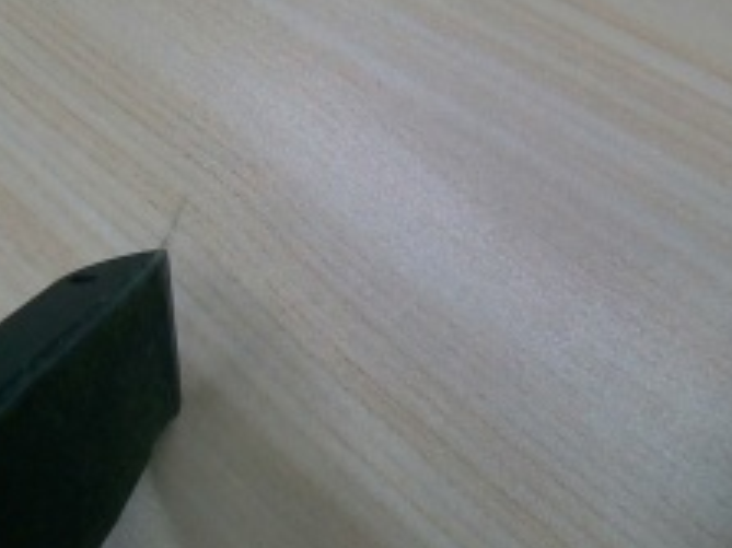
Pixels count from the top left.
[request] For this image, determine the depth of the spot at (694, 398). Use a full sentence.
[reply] Seen from the camera, the spot at (694, 398) lies at a depth of 0.095 m.
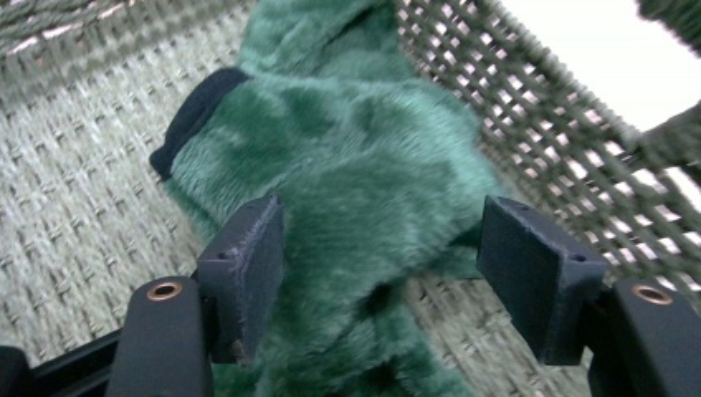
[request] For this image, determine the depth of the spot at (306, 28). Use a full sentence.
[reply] Seen from the camera, the spot at (306, 28) lies at a depth of 0.184 m.
